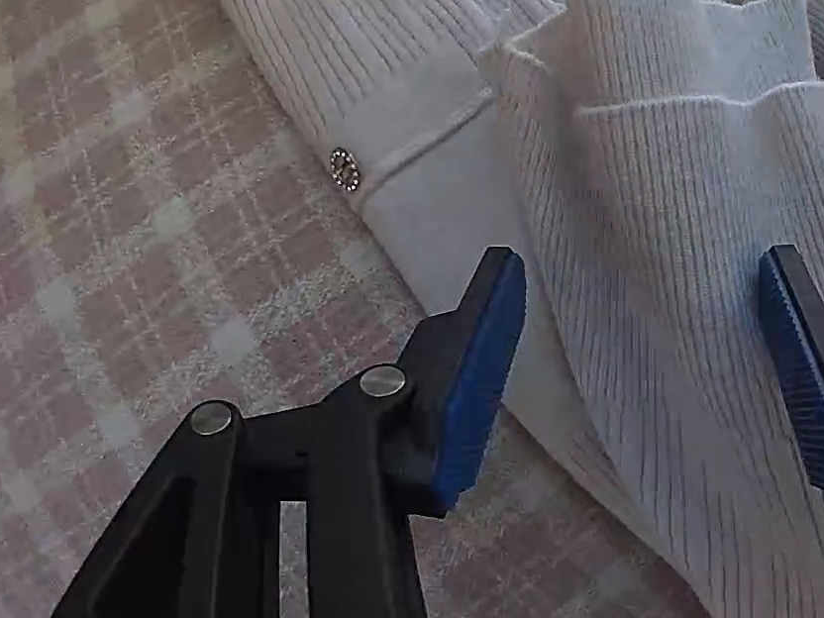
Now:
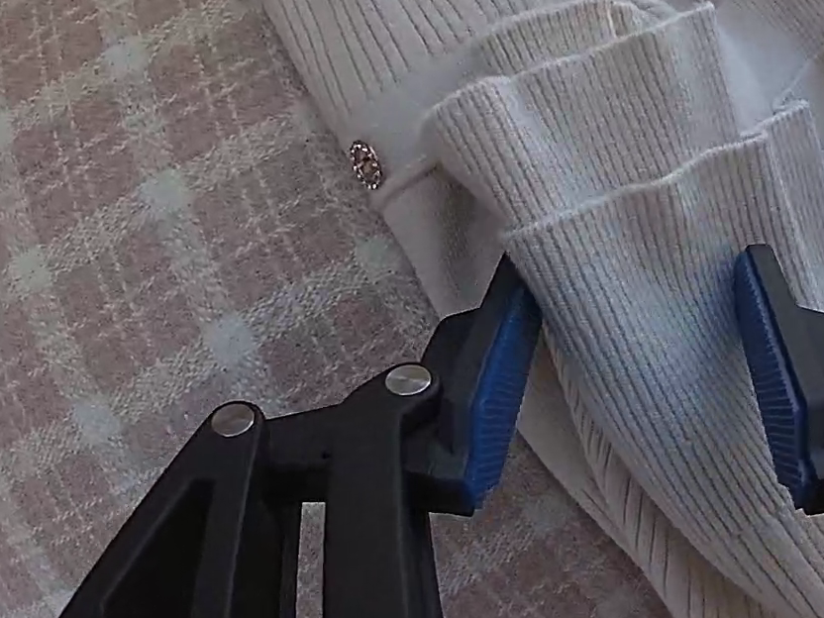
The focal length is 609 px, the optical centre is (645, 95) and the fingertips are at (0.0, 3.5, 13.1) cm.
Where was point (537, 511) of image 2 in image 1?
[525, 483]
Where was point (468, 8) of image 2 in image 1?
[421, 30]
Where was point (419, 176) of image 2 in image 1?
[392, 174]
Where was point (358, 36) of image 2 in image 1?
[330, 63]
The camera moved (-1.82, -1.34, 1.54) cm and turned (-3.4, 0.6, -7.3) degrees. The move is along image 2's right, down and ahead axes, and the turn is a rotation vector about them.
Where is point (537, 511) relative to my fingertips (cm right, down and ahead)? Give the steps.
Same point in image 1: (525, 483)
Lens distortion: too large to triangulate
Depth ≈ 12.0 cm
Right of the camera ≈ -2.6 cm
Down from the camera ≈ 10.0 cm
From the fingertips = (right, down, depth) - fingertips = (-2.6, 10.0, 12.0) - (0.0, 3.5, 13.1) = (-2.6, 6.5, -1.1) cm
Between the fingers? no
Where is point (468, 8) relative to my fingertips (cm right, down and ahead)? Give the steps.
Same point in image 1: (421, 30)
Lens distortion: too large to triangulate
Depth ≈ 13.9 cm
Right of the camera ≈ -4.2 cm
Down from the camera ≈ -2.1 cm
From the fingertips = (right, down, depth) - fingertips = (-4.2, -2.1, 13.9) - (0.0, 3.5, 13.1) = (-4.2, -5.6, 0.8) cm
Between the fingers? no
